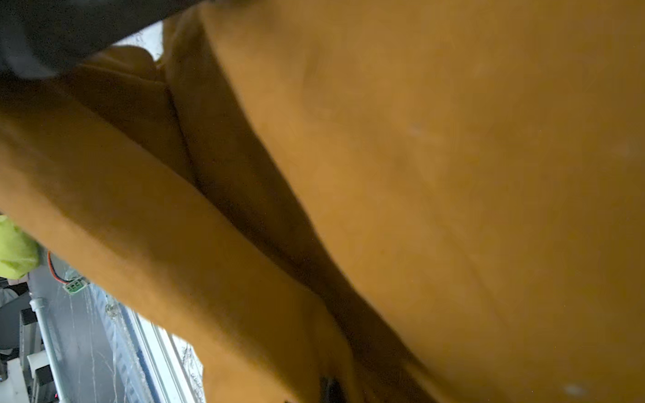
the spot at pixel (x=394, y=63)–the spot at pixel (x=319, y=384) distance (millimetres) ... 78
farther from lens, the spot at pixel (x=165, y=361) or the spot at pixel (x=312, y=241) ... spot at pixel (x=165, y=361)
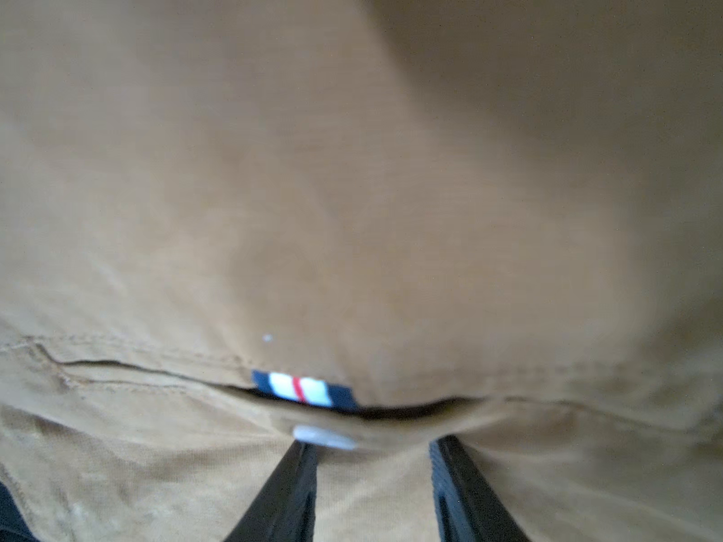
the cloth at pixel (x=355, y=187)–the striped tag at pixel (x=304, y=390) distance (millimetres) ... 55
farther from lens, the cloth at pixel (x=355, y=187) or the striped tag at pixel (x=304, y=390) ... striped tag
